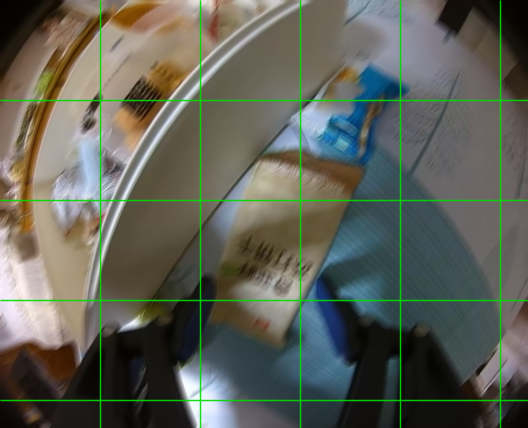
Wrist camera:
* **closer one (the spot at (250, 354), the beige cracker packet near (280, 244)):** beige cracker packet near (280, 244)
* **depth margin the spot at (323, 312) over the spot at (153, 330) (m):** 0.034
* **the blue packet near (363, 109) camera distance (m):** 0.091
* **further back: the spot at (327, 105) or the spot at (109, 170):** spot at (109, 170)
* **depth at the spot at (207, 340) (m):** 0.150
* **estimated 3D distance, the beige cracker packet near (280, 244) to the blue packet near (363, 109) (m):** 0.094
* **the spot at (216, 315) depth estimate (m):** 0.135
